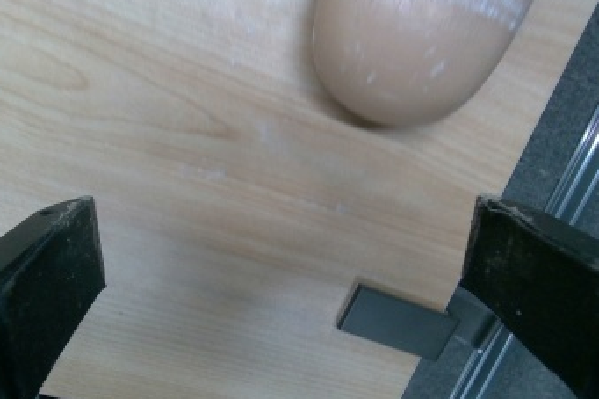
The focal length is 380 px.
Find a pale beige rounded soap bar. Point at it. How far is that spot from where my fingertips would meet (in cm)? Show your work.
Where the fingertips would meet: pixel (291, 220), depth ≈ 11.2 cm
Pale beige rounded soap bar: pixel (413, 43), depth ≈ 10.0 cm
Ahead = object depth − fingertip depth = 10.0 − 11.2 = -1.2 cm
Right of the fingertips ≈ 3.1 cm
Down from the fingertips ≈ -4.7 cm
Total distance = √(ahead² + right² + down²) = √((-1.2)² + 3.1² + (-4.7)²) = 5.8 cm
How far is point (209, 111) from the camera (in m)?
0.127
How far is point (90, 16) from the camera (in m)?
0.119
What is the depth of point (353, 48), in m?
0.103
